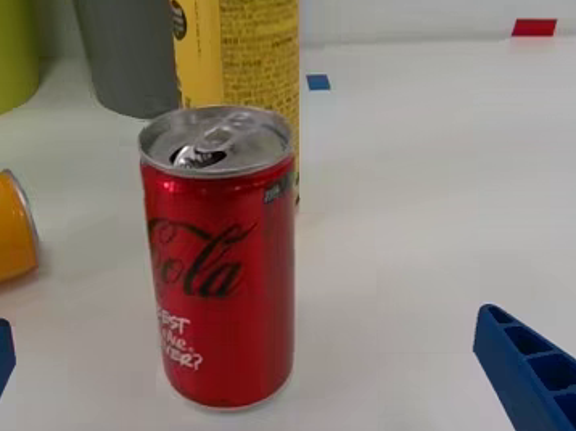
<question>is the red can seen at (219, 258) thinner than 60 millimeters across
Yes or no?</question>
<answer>Yes.</answer>
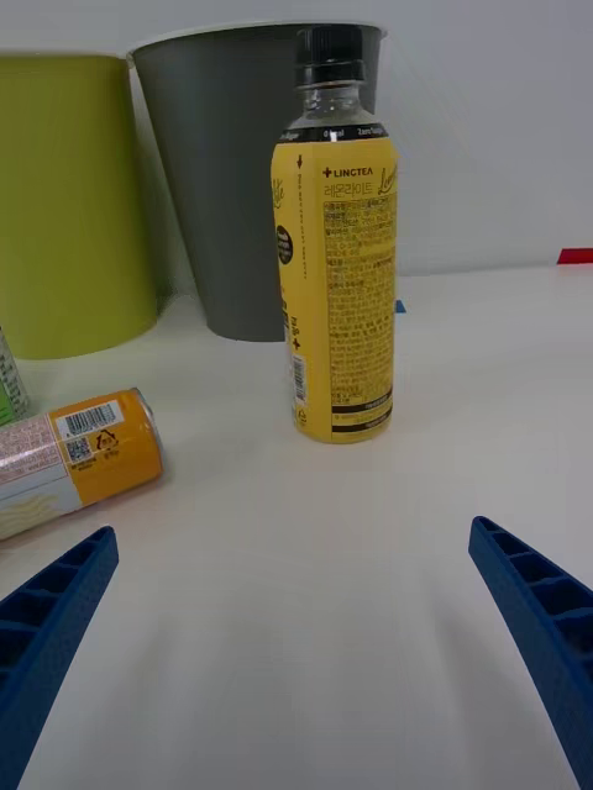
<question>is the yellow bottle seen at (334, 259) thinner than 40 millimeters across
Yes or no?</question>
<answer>No.</answer>
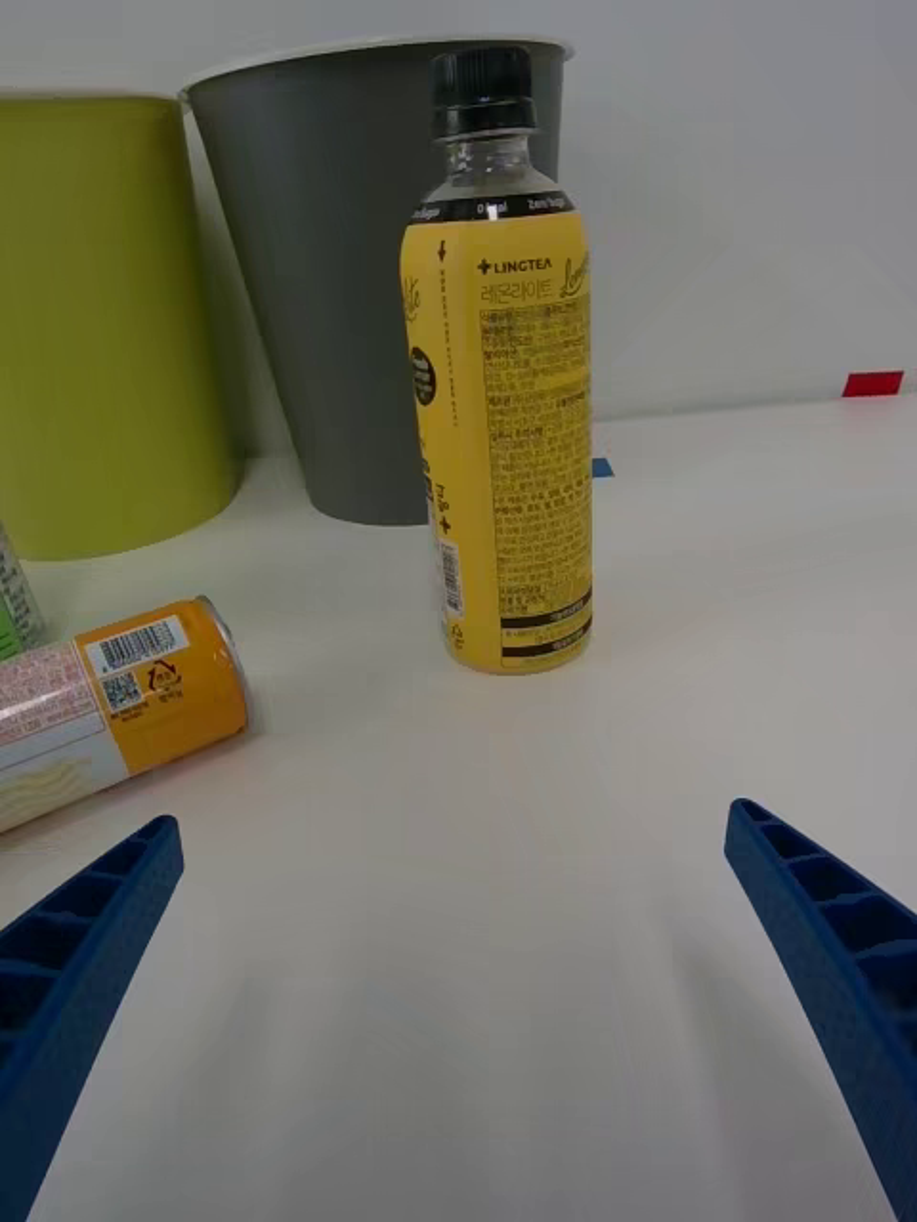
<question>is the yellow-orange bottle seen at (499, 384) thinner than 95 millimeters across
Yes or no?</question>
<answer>Yes.</answer>
